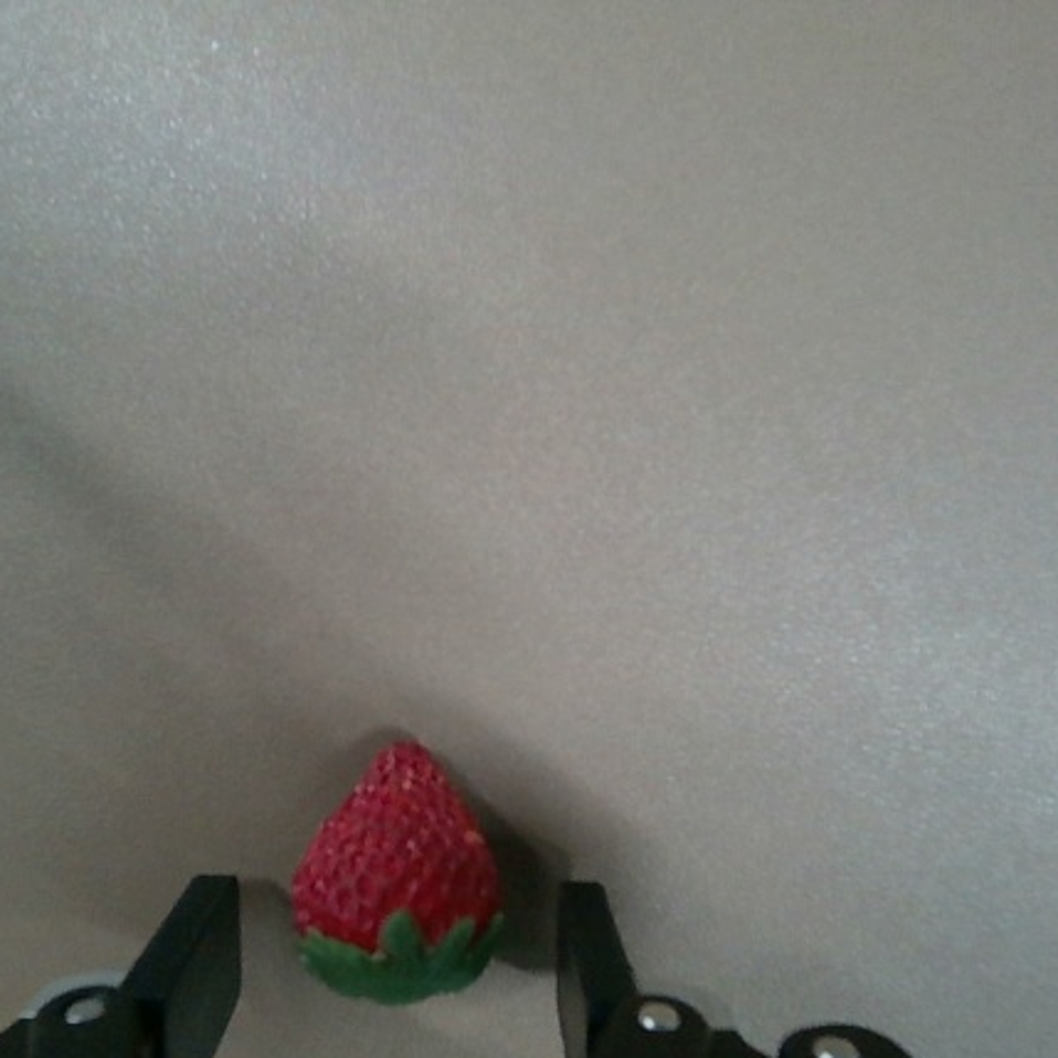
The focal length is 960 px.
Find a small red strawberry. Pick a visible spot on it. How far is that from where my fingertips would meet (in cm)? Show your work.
Where the fingertips would meet: at (396, 964), depth ≈ 16.4 cm
Small red strawberry: at (395, 874), depth ≈ 13.0 cm
Ahead = object depth - fingertip depth = 13.0 - 16.4 = -3.4 cm
Right of the fingertips ≈ 0.2 cm
Down from the fingertips ≈ -2.5 cm
Total distance = √(ahead² + right² + down²) = √((-3.4)² + 0.2² + (-2.5)²) = 4.2 cm
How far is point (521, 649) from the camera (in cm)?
14.8
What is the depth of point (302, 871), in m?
0.14
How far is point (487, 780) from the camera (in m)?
0.15
